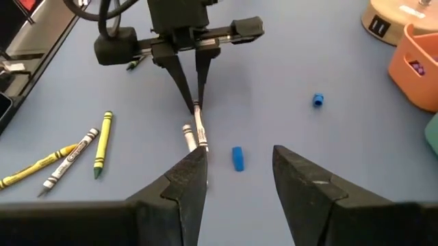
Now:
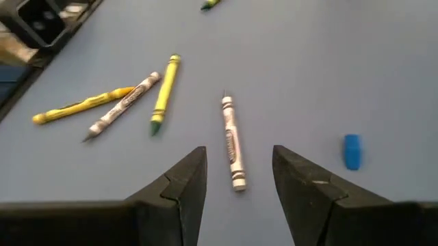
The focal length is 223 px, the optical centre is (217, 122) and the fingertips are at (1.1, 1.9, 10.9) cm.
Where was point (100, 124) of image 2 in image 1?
[51, 179]
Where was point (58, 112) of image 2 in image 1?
[12, 178]
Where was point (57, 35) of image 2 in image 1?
[3, 113]
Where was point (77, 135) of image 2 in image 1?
[32, 193]
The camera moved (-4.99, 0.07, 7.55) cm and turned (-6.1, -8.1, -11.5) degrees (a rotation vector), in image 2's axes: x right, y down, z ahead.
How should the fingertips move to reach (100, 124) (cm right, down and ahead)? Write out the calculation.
Match in image 1: (51, 179)
Lens distortion: small
With the camera's turn undone = (51, 179) rotated by (6.1, 8.1, 11.5) degrees = (92, 123)
Shift in x = 92 − 100 = -8 px, too small to triangulate
Depth ≈ 18.9 cm
Right of the camera = (x − centre x) × depth / focal length = (100 − 217) × 18.9 / 223 = -9.9 cm
Down from the camera = (y − centre y) × depth / focal length = (124 − 122) × 18.9 / 223 = 0.2 cm
Offset = (right, down, depth) − fingertips = (-9.9, 0.2, 18.9) − (1.1, 1.9, 10.9) = (-11.0, -1.7, 8.0) cm
If I closed now, would that point be between the fingertips? no
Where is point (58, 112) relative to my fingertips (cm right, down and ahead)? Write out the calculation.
Match in image 1: (12, 178)
Lens distortion: small
With the camera's turn undone = (12, 178) rotated by (6.1, 8.1, 11.5) degrees = (62, 115)
Shift in x = 62 − 58 = 4 px, too small to triangulate
Depth ≈ 20.0 cm
Right of the camera ≈ -14.5 cm
Down from the camera ≈ -0.9 cm
Offset = (right, down, depth) − fingertips = (-14.5, -0.9, 20.0) − (1.1, 1.9, 10.9) = (-15.6, -2.8, 9.1) cm
If I closed now, would that point be between the fingertips? no
